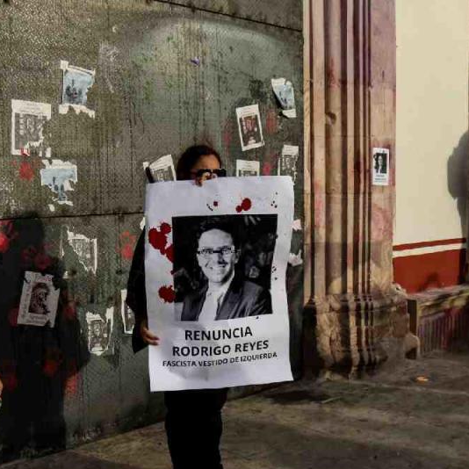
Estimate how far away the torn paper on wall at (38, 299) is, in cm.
388.9
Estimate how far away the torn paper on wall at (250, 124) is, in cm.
491.4
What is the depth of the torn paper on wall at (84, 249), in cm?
409.0
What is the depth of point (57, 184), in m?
3.922
